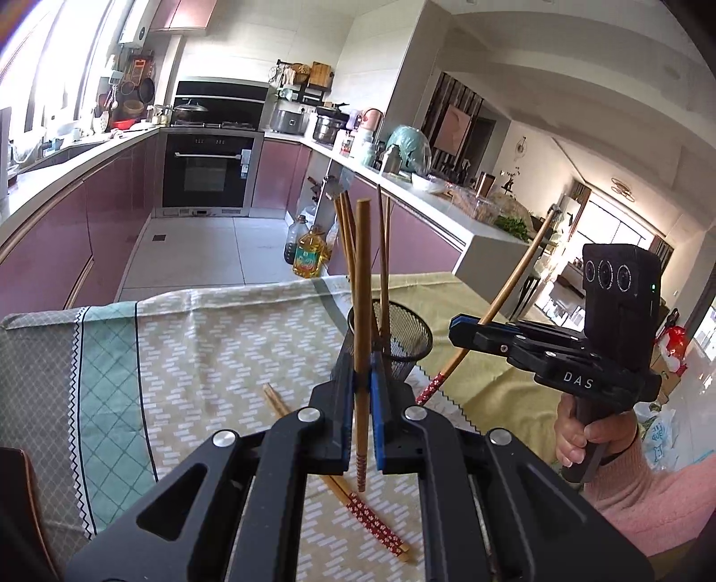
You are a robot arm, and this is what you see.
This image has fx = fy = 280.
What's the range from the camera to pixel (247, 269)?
167.0 cm.

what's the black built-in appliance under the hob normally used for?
It's an oven, used for baking and roasting food.

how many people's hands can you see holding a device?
Just one

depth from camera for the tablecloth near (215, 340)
29.4 cm.

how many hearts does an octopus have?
An octopus has three hearts.

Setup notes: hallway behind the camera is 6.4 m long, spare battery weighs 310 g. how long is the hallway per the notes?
The hallway is 6.4 m long.

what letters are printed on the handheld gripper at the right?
The letters DAS are printed on it in white.

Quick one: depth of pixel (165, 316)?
28.0 cm.

